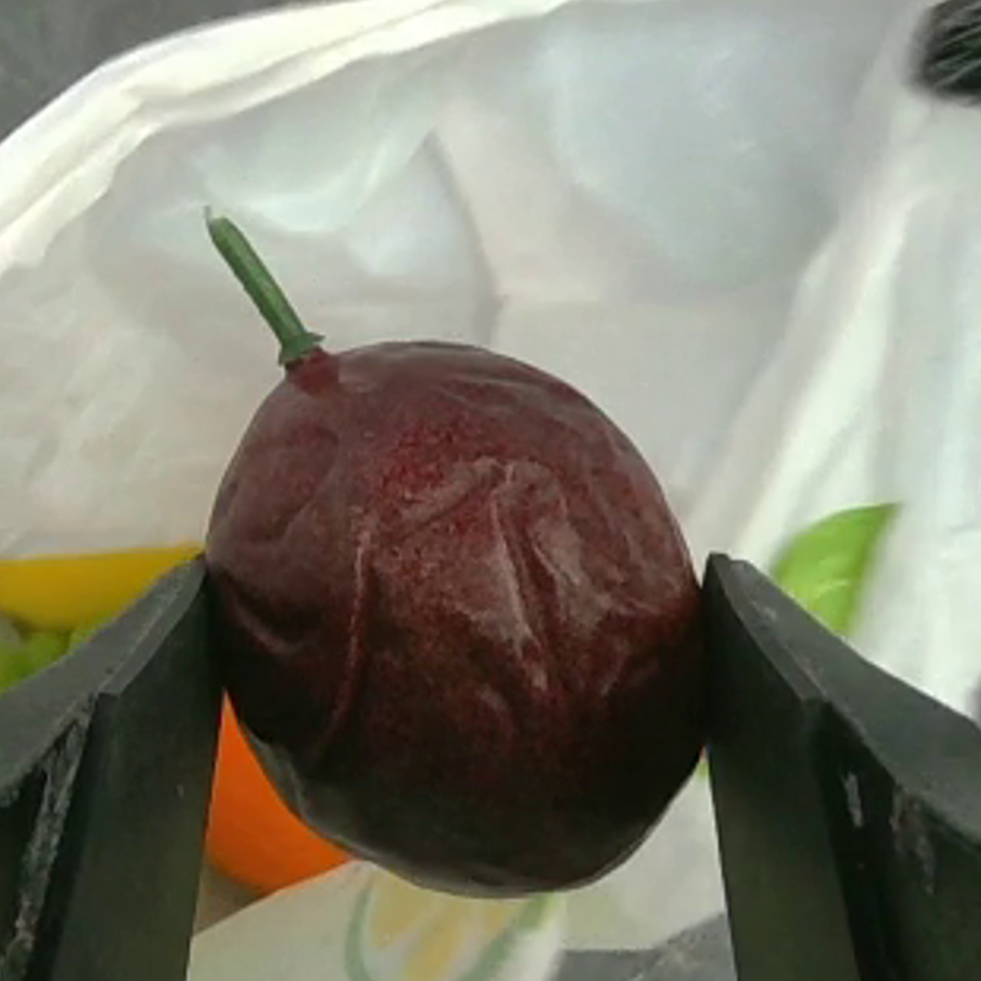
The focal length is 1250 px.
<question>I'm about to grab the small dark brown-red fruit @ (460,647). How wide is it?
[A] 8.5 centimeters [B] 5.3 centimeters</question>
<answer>[B] 5.3 centimeters</answer>
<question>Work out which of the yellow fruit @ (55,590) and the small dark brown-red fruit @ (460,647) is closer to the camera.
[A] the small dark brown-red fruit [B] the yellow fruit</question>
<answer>[A] the small dark brown-red fruit</answer>
